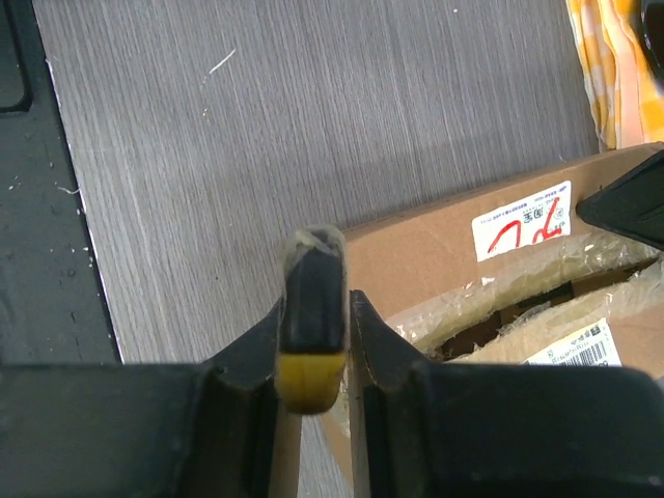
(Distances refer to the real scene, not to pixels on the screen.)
<question>Find the distance between the spot at (304, 363) and the spot at (647, 324). A rough figure will do. Write numbers in words.</question>
<answer>Two hundred seventy-four millimetres</answer>
<question>What distance is the spot at (303, 73) from the camera at? A rough figure will do. Write numbers in words.</question>
<answer>Two hundred eighty-one millimetres</answer>
<question>How distant is the spot at (416, 239) from the spot at (303, 73)? A rough figure will do. Write numbers in words.</question>
<answer>One hundred fifty-two millimetres</answer>
<question>So how far is the spot at (319, 208) from the spot at (540, 30)? A rough figure will do. Write numbers in words.</question>
<answer>Two hundred forty-six millimetres</answer>
<question>How much distance separates the camera from the spot at (540, 30)? A rough figure will do. Write numbers in words.</question>
<answer>Three hundred thirty-eight millimetres</answer>
<question>camera to the spot at (416, 239) distance pls
A rough figure will do. Write numbers in words.</question>
<answer>Two hundred seven millimetres</answer>
